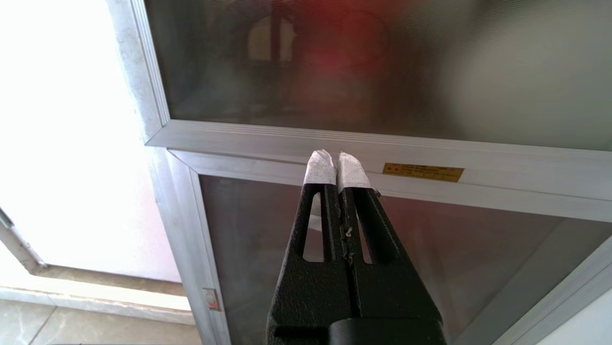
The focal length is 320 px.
Judge whether the spot at pixel (150, 23) lies more than 20cm away from the camera. True or false?
Answer:
True
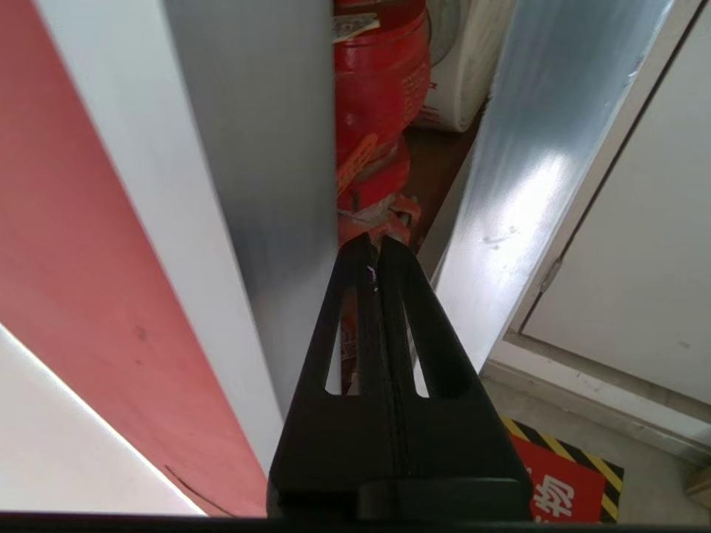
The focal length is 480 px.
Judge whether the red floor sign located at (556, 488) lies more than 50cm away from the camera. True or false?
Answer:
True
